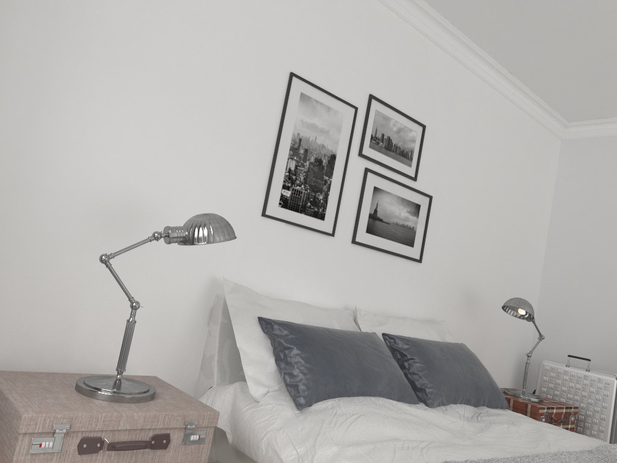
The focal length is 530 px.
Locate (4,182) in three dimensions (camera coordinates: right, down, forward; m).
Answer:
(-1.16, -0.19, 2.04)

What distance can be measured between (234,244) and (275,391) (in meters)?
0.80

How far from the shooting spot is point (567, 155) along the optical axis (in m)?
5.09

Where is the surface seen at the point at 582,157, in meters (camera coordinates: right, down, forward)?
(2.55, -0.69, 4.97)

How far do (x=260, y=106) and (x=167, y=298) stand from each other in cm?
110

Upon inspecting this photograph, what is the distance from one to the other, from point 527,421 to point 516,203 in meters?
2.34

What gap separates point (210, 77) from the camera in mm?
2608

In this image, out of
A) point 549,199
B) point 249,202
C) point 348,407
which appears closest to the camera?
point 348,407

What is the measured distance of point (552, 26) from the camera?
353 cm

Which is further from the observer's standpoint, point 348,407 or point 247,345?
point 247,345

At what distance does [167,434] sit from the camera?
1.75 metres

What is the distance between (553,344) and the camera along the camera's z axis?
4816 mm

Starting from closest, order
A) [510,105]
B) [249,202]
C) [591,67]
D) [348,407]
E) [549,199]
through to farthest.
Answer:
[348,407], [249,202], [591,67], [510,105], [549,199]

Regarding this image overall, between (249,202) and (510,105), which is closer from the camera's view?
(249,202)

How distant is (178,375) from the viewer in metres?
2.57

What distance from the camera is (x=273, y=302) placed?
8.60 ft

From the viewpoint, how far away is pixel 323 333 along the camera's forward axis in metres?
2.52

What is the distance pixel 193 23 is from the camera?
2.53 meters

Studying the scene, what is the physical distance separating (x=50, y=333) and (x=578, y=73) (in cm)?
400

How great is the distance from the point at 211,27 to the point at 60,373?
1.70m

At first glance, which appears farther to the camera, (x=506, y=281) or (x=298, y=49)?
(x=506, y=281)

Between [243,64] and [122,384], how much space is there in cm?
167

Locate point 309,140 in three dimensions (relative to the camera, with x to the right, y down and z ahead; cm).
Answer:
(1, -52, 304)
